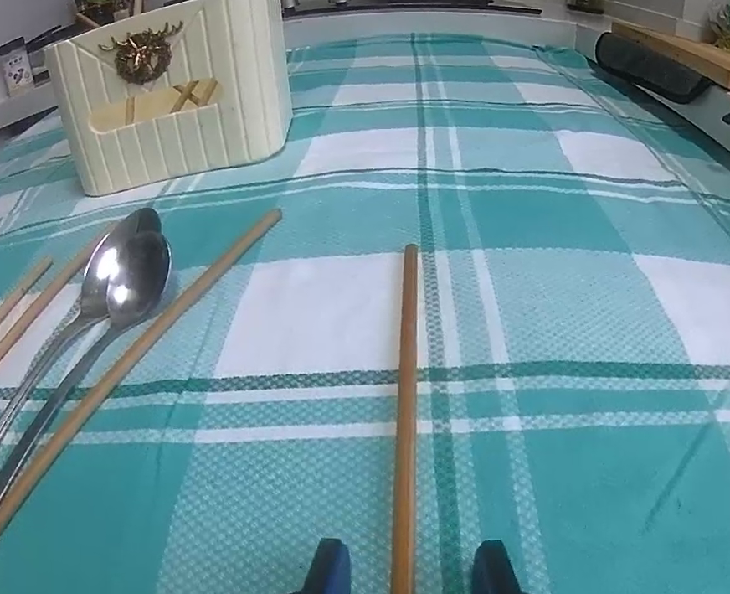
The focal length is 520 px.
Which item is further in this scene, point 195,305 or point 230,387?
point 195,305

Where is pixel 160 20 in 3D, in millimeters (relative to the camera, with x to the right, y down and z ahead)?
(-127, -179, 270)

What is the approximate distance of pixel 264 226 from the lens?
0.826 feet

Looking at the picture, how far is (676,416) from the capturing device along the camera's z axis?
5.59 inches

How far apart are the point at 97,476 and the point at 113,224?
0.637 ft

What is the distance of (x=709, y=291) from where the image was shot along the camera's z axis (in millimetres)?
196

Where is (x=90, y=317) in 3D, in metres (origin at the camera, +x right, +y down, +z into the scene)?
(-0.125, 0.003, 0.212)

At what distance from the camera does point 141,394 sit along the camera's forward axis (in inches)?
6.72

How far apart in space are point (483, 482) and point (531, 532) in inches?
0.78

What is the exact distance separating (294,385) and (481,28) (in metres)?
0.691

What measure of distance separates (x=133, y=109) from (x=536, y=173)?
0.260 meters

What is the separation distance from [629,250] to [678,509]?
0.142m

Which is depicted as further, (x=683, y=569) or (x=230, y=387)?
(x=230, y=387)

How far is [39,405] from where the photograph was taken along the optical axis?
0.172 meters

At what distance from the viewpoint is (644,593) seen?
0.319ft

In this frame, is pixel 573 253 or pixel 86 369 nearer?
pixel 86 369

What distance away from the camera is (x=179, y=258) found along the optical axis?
0.801ft

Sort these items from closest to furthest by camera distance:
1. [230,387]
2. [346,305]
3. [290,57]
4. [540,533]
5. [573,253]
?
[540,533]
[230,387]
[346,305]
[573,253]
[290,57]

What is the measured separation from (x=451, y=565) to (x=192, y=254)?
19.1 cm

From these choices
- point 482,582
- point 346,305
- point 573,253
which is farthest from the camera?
point 573,253

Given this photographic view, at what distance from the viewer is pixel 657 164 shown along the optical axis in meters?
0.318

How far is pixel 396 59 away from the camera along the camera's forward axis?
60.1cm

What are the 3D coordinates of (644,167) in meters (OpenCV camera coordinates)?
(0.186, -0.099, 0.312)
